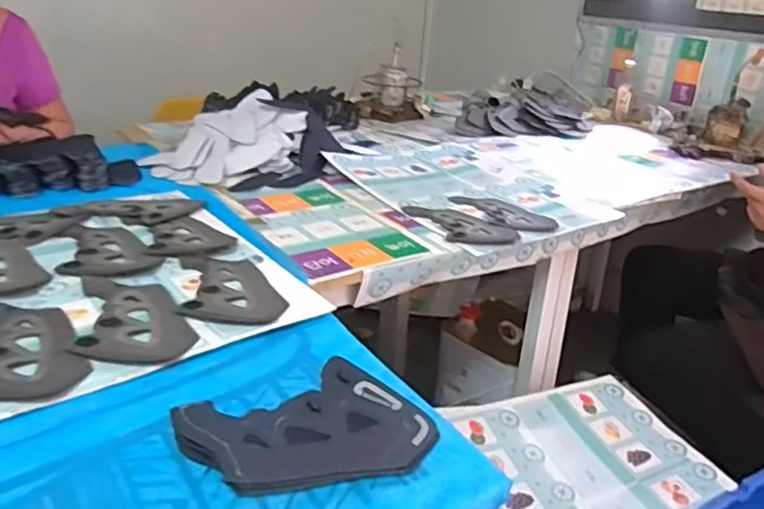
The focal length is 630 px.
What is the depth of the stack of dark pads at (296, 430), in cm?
56.5
